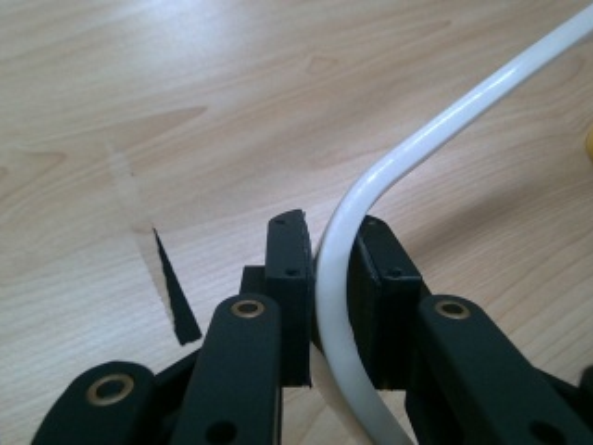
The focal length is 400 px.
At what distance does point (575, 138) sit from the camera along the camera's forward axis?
244 mm

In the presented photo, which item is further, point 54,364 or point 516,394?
point 54,364

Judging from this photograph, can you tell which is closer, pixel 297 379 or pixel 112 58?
pixel 297 379

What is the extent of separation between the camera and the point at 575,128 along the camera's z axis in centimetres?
24.7

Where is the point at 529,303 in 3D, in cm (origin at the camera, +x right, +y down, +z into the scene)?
(11.3, 3.9, 19.6)

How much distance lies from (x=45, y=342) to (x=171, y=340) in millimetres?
48

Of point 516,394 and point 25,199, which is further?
point 25,199

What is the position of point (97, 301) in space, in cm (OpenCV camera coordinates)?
(-8.2, 3.3, 16.4)

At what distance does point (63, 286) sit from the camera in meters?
0.164

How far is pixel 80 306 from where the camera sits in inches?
6.39

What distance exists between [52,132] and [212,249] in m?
0.097

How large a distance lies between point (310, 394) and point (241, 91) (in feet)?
0.507

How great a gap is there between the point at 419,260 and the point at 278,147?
90 millimetres

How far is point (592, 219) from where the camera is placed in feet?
0.729

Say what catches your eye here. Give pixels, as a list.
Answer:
- white loop handle (414, 147)

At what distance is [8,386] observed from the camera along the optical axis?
5.80 inches

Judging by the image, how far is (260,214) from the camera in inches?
7.52

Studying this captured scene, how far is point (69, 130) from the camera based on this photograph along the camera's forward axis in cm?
19.2
